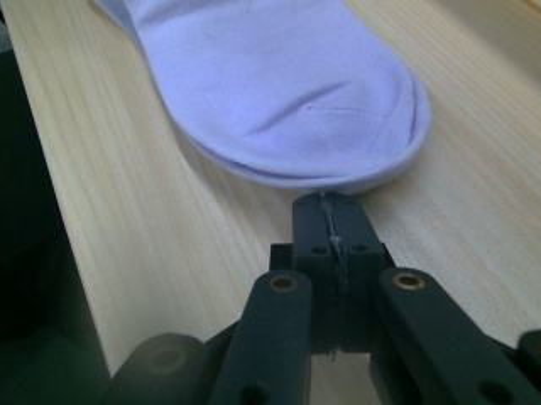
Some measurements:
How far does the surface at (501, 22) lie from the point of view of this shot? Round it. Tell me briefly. About 14 centimetres from the camera.
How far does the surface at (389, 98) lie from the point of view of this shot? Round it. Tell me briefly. About 12 centimetres from the camera.
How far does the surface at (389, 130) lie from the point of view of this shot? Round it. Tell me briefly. About 11 centimetres from the camera.
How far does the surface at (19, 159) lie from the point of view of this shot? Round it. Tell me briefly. About 28 centimetres from the camera.
